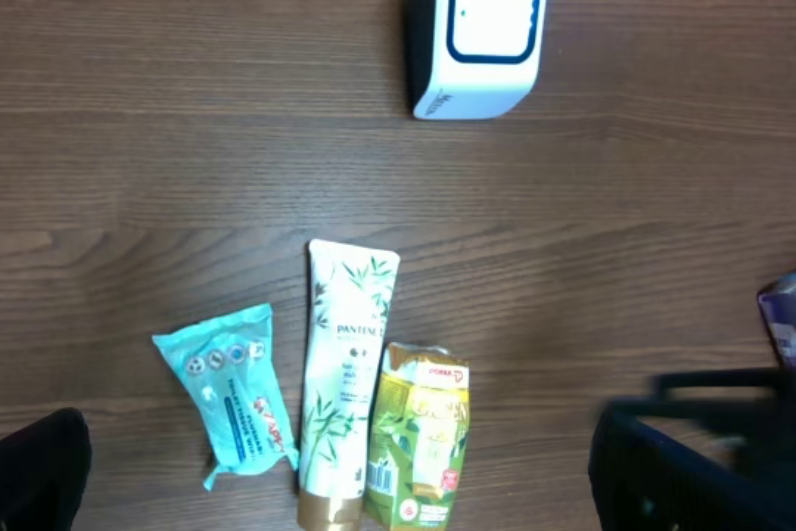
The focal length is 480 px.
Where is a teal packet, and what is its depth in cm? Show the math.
Position in the image: (217, 353)
Edges: (211, 319), (255, 473)
Apparent size = √((255 − 211)² + (473 − 319)²) = 160 px
Actual size ≈ 11.5 cm
Depth = focal length × actual size ÷ apparent size = 480 × 11.5 ÷ 160 = 34.5 cm
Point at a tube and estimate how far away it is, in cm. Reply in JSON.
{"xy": [351, 270], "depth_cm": 37.4}
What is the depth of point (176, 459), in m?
0.36
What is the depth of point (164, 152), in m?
0.37
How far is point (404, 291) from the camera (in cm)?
40.4
